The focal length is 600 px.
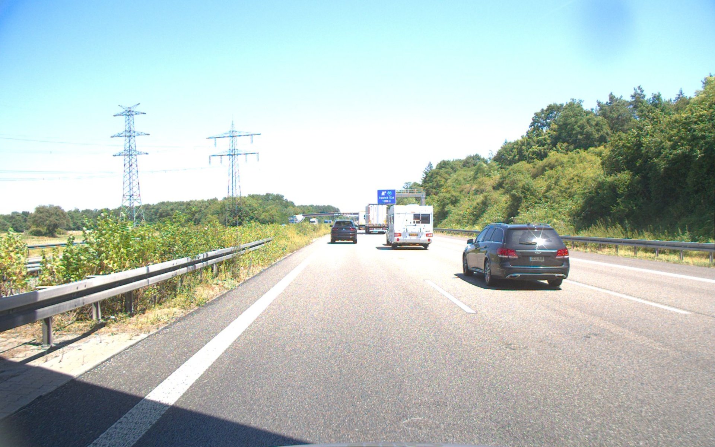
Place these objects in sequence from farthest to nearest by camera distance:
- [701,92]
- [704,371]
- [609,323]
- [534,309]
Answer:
[701,92] > [534,309] > [609,323] > [704,371]

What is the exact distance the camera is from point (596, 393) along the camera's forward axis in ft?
17.9

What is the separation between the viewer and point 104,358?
6.70m

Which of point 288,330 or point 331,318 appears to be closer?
point 288,330

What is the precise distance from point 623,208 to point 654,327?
3063 cm

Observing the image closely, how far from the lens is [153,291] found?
1001 cm

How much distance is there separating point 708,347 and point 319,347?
4799mm

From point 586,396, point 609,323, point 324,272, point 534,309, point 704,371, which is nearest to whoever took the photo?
point 586,396

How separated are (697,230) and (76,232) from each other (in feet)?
90.2

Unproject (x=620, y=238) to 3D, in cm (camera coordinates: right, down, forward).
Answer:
(1251, 85, 2920)

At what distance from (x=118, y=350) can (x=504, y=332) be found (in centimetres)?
509

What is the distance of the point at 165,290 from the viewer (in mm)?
10981

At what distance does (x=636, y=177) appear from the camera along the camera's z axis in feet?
124

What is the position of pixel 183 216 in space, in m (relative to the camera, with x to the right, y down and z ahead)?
(-3.86, -0.07, 12.87)

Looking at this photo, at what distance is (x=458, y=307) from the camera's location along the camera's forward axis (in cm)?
1095

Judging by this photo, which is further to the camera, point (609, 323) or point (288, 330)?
point (609, 323)

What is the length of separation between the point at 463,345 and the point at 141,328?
4.43 metres

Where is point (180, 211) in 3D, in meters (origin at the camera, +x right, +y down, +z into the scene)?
(-4.05, -0.17, 13.27)

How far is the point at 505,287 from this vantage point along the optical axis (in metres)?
13.6

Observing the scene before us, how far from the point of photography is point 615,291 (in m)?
13.4

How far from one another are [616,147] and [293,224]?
24190 mm

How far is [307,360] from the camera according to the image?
6.69 m

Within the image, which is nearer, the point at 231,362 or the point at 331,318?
the point at 231,362
